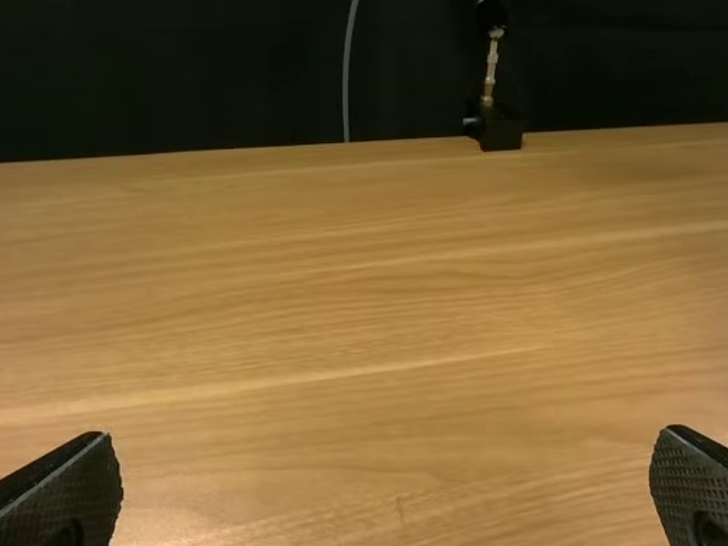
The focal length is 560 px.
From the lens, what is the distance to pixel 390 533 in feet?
0.78

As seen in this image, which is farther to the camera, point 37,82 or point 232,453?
point 37,82

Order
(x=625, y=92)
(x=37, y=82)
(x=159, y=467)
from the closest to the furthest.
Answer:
(x=159, y=467) < (x=37, y=82) < (x=625, y=92)

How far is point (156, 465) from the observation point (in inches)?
10.40

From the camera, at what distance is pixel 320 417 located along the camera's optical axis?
0.29m

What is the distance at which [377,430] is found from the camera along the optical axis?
28.3 centimetres

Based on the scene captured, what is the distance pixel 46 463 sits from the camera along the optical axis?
7.2 cm

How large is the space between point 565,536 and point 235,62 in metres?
0.56

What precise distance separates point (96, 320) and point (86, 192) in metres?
0.19

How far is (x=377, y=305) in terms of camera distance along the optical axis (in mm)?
368

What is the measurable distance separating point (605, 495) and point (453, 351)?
11.2cm

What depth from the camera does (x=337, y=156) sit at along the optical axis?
0.57m

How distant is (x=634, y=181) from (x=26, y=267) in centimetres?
52.6

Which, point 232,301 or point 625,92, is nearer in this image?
point 232,301

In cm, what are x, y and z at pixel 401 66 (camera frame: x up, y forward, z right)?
(24.2, 65.1, 4.5)

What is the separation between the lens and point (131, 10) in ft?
1.87

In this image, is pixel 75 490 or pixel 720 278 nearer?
pixel 75 490

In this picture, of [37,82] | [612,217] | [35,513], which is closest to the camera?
[35,513]

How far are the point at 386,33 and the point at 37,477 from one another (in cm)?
63.8

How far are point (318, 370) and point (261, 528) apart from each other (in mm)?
97

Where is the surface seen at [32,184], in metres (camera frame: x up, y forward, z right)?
(0.081, 0.512, -0.302)

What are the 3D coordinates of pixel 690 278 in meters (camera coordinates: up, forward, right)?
(-0.004, 0.398, 0.236)

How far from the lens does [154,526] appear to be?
23.9 cm
